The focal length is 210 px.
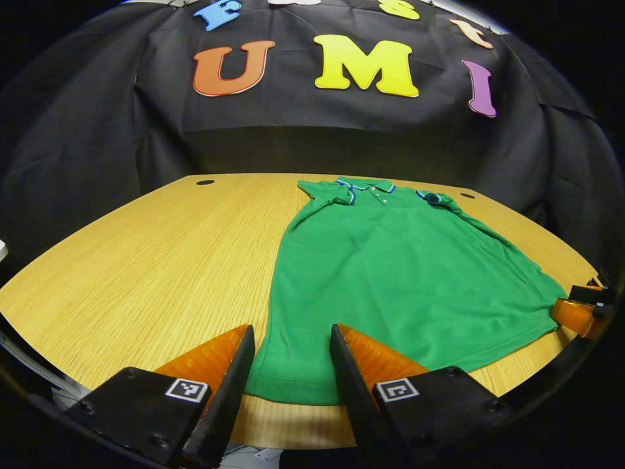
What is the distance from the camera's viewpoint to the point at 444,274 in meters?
0.220

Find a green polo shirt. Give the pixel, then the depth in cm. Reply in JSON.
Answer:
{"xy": [403, 273], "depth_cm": 22.3}

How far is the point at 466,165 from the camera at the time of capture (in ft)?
1.872

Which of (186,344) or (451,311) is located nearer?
(186,344)

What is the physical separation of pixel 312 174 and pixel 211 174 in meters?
0.335

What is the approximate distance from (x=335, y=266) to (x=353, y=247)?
0.050 metres

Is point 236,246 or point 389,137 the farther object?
point 389,137

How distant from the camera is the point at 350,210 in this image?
0.377m

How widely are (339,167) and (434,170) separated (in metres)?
0.343

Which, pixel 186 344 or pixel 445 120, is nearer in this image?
pixel 186 344

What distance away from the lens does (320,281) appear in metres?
0.209

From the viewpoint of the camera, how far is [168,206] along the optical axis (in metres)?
0.363

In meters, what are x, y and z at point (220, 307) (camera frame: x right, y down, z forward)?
(-0.084, 0.076, 0.168)

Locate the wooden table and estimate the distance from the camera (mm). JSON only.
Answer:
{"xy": [155, 260], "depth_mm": 212}

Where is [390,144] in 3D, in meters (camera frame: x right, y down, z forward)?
(0.251, -0.318, 0.569)

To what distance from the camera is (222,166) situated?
59.8cm

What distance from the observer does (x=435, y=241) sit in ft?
0.937

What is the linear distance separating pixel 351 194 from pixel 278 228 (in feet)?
0.666

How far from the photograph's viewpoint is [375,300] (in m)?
0.187
